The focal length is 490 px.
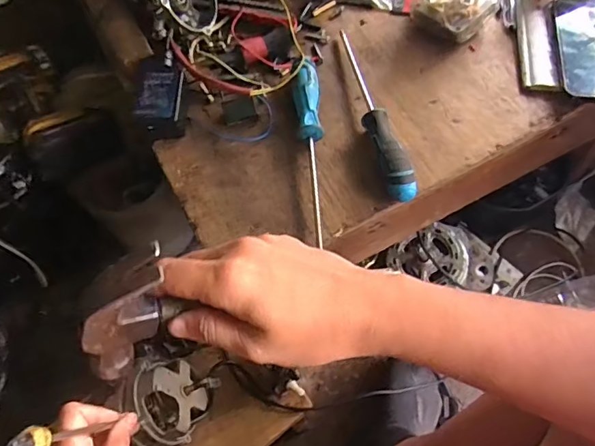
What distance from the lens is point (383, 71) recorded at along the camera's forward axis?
59.6cm

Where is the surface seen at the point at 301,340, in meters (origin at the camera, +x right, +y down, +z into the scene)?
(0.002, 0.063, 0.262)

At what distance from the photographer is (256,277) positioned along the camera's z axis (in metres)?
0.261

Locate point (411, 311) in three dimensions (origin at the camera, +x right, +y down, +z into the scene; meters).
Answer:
(0.061, 0.047, 0.260)

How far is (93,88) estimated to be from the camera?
2.496ft

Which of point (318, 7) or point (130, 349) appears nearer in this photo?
point (130, 349)

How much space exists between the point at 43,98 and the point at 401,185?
0.555 metres

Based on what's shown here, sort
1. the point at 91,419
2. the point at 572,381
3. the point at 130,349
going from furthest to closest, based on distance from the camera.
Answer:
the point at 91,419 > the point at 130,349 > the point at 572,381

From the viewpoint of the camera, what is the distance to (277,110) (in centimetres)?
56.2

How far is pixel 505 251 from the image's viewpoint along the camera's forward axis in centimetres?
80.6

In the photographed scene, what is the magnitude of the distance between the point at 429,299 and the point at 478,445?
0.321 m

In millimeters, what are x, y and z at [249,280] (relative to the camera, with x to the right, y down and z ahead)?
(-25, 30, 260)

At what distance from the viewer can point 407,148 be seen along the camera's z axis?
1.752ft

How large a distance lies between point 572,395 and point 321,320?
13.2 cm

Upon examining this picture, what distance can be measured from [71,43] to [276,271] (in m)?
0.780

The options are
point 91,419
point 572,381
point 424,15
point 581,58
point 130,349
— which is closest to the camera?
point 572,381

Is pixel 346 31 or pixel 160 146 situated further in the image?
pixel 346 31

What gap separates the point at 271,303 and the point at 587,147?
0.716 metres

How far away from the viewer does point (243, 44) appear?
0.586 meters

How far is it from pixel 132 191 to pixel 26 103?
0.183 meters

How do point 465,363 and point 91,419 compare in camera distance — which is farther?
point 91,419

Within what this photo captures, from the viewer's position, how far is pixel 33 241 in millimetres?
783

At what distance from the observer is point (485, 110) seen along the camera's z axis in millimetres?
554
